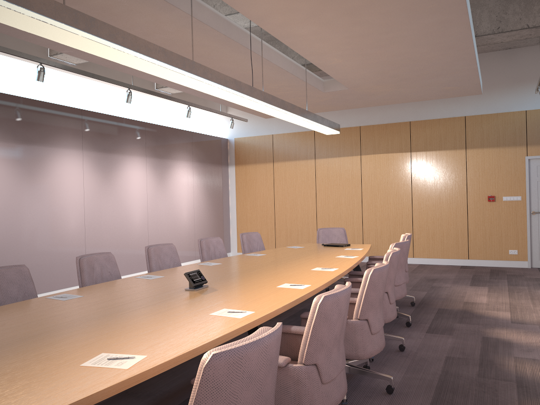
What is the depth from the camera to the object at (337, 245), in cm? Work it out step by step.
Opposite edges: (321, 244), (350, 245)
Physical size across the line of sight ≈ 41.4 cm
Size in pixels = √((350 − 321)² + (245 − 244)²) = 29 px
Focal length ≈ 470 px
Distance from the camera = focal length × physical size / size in pixels = 470 × 41.4 / 29 = 671.0 cm
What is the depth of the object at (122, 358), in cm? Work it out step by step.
Opposite edges: (106, 358), (135, 357)
Physical size across the line of sight ≈ 12.6 cm
Size in pixels = √((135 − 106)² + (358 − 357)²) = 29 px
Distance from the camera = focal length × physical size / size in pixels = 470 × 12.6 / 29 = 204.2 cm
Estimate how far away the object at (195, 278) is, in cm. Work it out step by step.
Opposite edges: (184, 273), (207, 287)
Physical size across the line of sight ≈ 21.7 cm
Size in pixels = √((207 − 184)² + (287 − 273)²) = 27 px
Distance from the camera = focal length × physical size / size in pixels = 470 × 21.7 / 27 = 377.7 cm
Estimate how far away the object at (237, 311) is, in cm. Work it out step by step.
Opposite edges: (227, 311), (246, 311)
Physical size across the line of sight ≈ 11.7 cm
Size in pixels = 246 − 227 = 19 px
Distance from the camera = focal length × physical size / size in pixels = 470 × 11.7 / 19 = 289.4 cm
